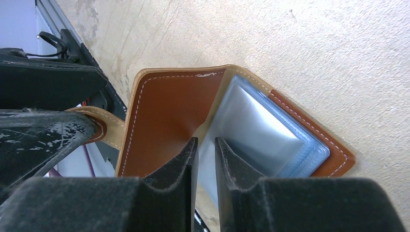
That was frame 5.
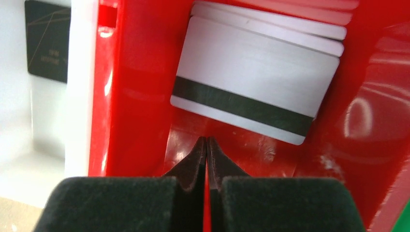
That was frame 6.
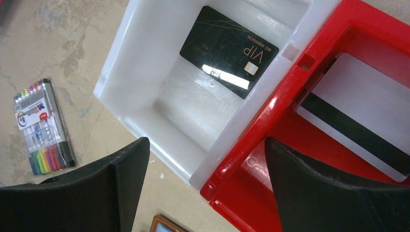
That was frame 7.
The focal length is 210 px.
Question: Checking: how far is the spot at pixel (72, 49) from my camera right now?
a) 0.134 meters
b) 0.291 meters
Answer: b) 0.291 meters

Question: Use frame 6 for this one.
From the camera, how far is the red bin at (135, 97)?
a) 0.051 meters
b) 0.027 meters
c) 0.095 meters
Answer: c) 0.095 meters

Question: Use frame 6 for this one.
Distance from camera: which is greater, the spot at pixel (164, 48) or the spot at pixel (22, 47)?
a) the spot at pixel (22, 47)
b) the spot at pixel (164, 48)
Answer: a) the spot at pixel (22, 47)

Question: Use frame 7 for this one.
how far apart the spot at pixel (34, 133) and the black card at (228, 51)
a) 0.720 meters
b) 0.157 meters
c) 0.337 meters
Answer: c) 0.337 meters

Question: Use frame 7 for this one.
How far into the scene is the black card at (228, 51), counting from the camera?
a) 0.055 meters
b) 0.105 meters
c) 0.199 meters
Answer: c) 0.199 meters

